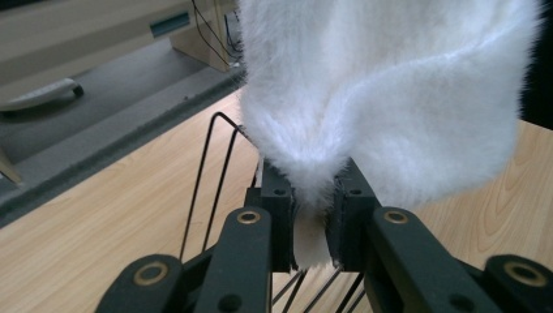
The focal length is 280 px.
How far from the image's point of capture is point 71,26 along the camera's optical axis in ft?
3.460

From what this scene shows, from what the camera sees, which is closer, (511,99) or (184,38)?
(511,99)

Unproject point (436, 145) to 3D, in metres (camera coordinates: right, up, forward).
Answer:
(0.067, 0.005, 0.119)

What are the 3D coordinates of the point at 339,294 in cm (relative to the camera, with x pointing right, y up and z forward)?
(6.6, -14.5, 29.8)

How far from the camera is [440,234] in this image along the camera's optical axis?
0.340m

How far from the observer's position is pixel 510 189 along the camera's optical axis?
1.243 ft

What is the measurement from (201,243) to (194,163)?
135mm

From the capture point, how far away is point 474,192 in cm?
37.9

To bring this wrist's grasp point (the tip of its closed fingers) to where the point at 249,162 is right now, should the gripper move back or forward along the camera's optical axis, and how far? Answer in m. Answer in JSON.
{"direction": "forward", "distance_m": 0.317}

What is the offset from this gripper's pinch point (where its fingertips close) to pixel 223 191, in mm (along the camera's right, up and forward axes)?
(-83, -40, 281)

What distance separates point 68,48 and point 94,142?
1.387 ft

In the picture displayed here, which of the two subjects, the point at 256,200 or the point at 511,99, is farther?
the point at 511,99

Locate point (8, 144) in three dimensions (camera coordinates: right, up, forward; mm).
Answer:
(-1260, 60, 1320)

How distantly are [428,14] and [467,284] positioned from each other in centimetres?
9.3

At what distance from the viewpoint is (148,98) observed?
5.076ft

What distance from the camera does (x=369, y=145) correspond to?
0.111m

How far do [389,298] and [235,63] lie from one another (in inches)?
69.91

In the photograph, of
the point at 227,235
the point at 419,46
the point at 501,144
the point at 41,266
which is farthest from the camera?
the point at 41,266

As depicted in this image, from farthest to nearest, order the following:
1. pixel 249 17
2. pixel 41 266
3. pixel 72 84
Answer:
pixel 72 84 → pixel 41 266 → pixel 249 17

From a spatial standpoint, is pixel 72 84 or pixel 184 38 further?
pixel 184 38

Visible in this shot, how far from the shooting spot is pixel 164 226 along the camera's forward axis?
35.9 centimetres

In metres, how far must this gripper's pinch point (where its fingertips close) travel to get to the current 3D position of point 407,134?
0.047

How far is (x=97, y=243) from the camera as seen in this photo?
345 millimetres

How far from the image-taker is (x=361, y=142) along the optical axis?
0.357ft

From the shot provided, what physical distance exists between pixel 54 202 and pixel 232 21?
1.918 m

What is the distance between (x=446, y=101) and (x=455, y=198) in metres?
0.324

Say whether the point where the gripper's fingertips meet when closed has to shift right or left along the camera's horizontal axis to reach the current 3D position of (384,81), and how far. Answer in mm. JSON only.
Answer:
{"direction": "right", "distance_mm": 30}
